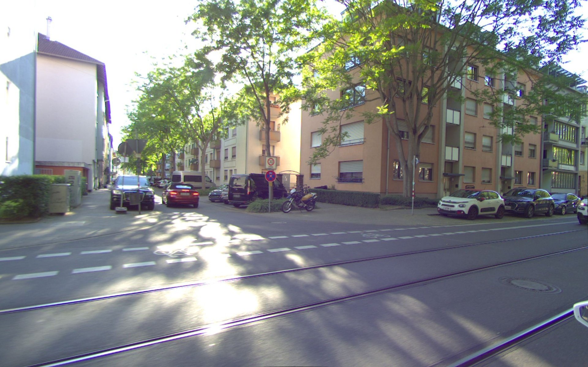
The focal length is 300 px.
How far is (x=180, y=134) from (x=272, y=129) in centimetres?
1012

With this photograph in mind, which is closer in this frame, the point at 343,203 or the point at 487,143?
the point at 343,203

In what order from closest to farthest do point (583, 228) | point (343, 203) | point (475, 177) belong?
1. point (583, 228)
2. point (343, 203)
3. point (475, 177)

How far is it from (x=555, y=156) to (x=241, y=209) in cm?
4036

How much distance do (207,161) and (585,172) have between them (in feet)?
180

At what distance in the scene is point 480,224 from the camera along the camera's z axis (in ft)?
40.0

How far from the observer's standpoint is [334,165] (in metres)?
25.3

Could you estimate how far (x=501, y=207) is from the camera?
16268 mm

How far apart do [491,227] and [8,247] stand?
46.1ft

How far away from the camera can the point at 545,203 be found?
61.1 ft

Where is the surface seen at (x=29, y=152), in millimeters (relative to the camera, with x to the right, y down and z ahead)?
(-17740, -2147, 20061)

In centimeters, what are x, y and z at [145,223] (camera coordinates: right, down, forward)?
(-495, 120, 990)

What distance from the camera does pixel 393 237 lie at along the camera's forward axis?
850cm

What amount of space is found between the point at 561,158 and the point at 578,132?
6.68m

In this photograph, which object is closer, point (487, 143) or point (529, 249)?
point (529, 249)

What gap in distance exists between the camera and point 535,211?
19500mm

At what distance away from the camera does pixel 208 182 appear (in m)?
38.4

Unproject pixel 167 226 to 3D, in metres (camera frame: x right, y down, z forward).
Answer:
(-4.11, 1.25, 9.67)

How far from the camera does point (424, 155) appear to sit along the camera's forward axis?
77.2 feet

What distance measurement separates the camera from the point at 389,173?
21.6 metres

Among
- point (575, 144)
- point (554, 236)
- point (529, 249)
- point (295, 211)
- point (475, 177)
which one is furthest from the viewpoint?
point (575, 144)

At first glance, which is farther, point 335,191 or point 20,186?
point 335,191

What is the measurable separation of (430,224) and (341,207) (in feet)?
20.4
